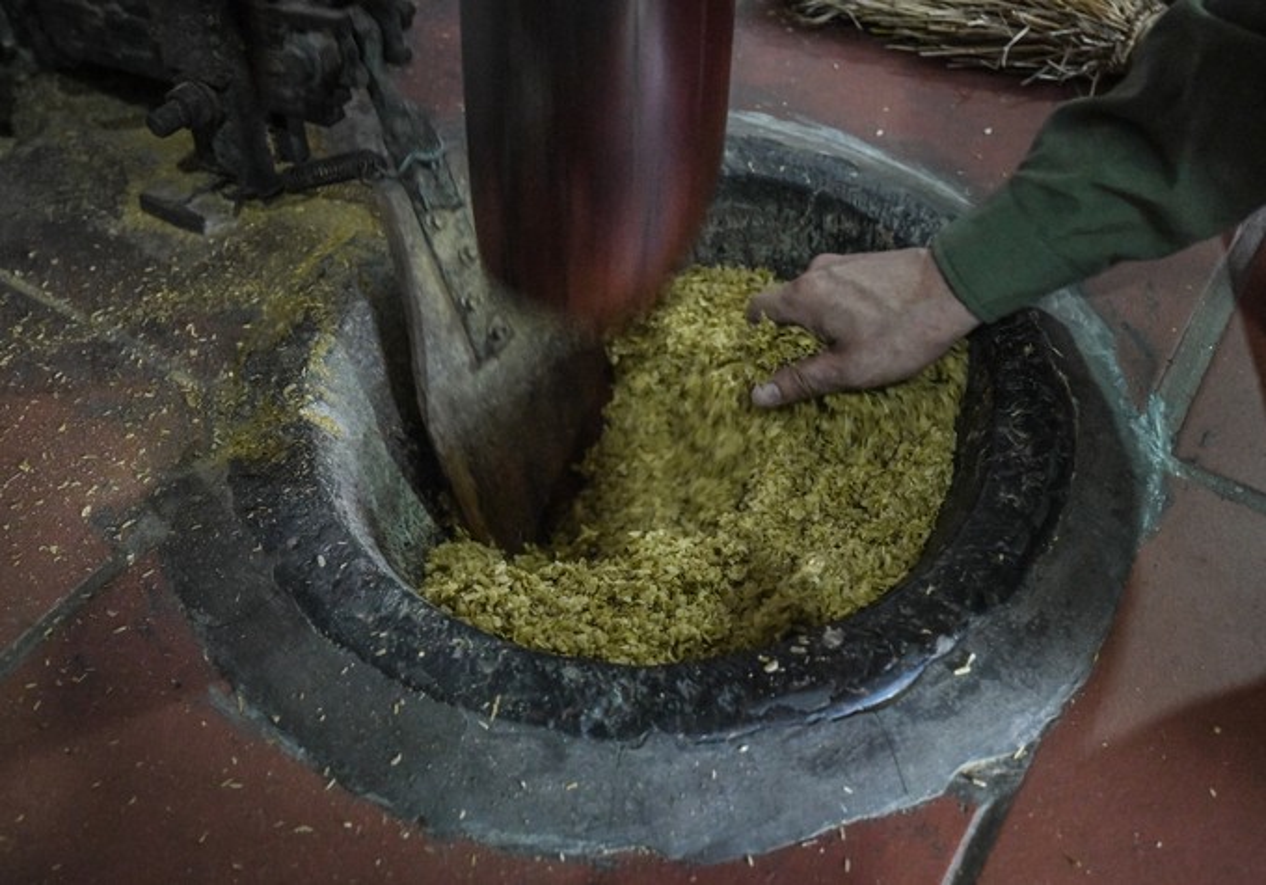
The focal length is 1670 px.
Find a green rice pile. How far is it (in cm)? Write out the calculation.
Position in the image: (719, 496)
Edges: (455, 615), (965, 377)
Size in the image = √((965 − 455)² + (615 − 377)²) = 563 px
Real size ≈ 33.0 cm
Distance from the camera = focal length × real size / size in the image = 1670 × 33.0 / 563 = 97.9 cm
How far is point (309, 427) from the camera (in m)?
0.90
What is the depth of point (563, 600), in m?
0.91
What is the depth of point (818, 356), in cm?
98.2
